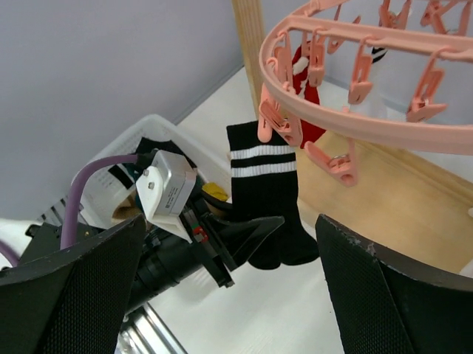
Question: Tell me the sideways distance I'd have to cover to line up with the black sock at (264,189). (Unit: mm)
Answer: Right 34 millimetres.

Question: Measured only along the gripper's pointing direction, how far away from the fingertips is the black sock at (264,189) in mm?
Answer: Approx. 109 millimetres.

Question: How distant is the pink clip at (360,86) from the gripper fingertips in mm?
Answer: Approx. 177 millimetres.

